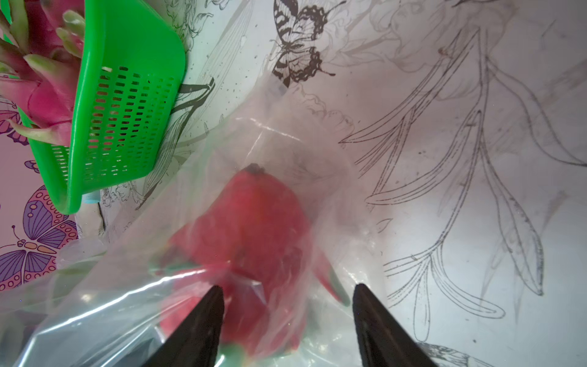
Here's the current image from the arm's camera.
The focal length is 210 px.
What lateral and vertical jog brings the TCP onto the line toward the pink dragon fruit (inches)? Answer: 12.2 inches left, then 5.0 inches up
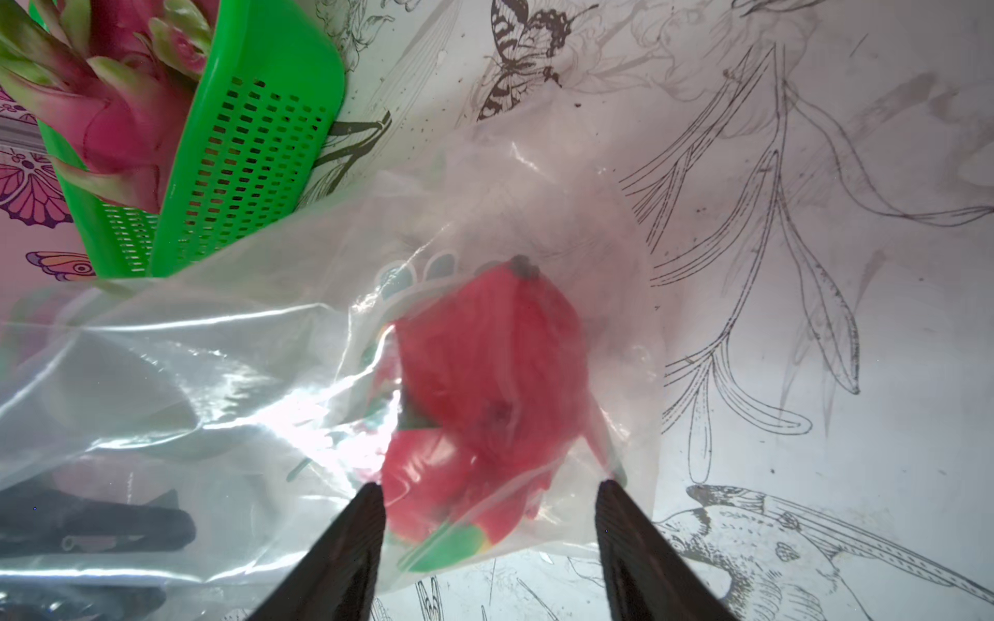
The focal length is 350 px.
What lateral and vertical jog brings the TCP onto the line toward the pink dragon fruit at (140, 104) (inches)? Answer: 9.6 inches left, then 3.8 inches up
